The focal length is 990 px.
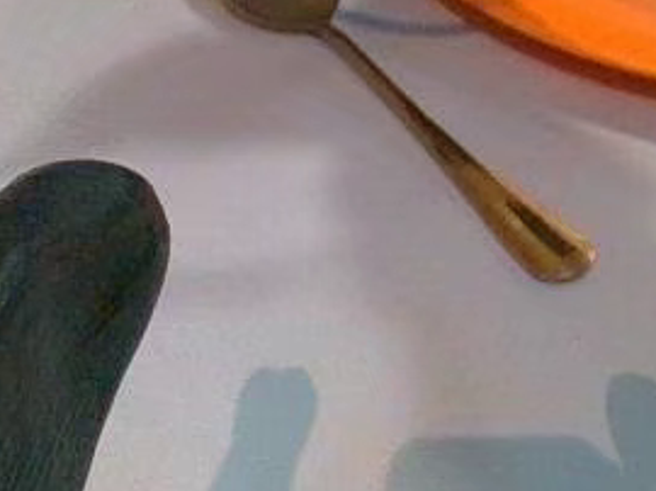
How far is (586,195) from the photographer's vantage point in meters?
0.255

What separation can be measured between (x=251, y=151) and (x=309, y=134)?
0.056ft

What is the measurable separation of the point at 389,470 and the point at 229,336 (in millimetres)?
49

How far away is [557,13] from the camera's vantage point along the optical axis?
29.3cm

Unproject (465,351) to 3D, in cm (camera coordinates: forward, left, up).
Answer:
(22.4, -3.1, -2.4)

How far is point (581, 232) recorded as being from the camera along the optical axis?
24.7 cm

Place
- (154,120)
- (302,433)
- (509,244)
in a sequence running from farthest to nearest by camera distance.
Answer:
(154,120)
(509,244)
(302,433)

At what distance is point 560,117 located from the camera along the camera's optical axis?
27.7cm

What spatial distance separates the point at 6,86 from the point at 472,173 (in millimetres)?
142

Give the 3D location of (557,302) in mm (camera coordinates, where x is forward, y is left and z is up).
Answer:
(233, -54, -13)

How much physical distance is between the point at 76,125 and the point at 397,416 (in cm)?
13.0

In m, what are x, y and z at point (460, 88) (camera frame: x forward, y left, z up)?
(0.287, -0.039, 0.046)

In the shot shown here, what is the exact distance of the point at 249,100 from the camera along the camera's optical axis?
287 mm

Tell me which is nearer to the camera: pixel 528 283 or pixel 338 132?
pixel 528 283

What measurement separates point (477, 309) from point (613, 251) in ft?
0.130

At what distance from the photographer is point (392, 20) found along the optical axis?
0.310 meters

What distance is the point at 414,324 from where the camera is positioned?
0.229 metres

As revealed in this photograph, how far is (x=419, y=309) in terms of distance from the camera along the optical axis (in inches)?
9.14

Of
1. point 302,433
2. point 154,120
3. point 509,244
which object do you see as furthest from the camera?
point 154,120

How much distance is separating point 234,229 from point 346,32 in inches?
3.51

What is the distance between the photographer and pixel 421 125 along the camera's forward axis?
0.273 metres

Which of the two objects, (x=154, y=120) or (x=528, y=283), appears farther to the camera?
(x=154, y=120)
